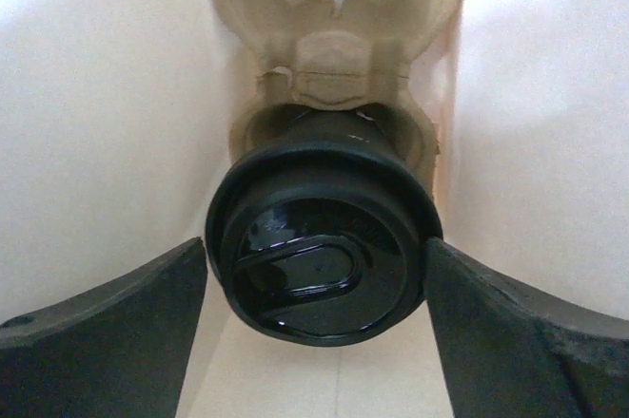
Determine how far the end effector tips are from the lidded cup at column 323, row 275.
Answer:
0.012 m.
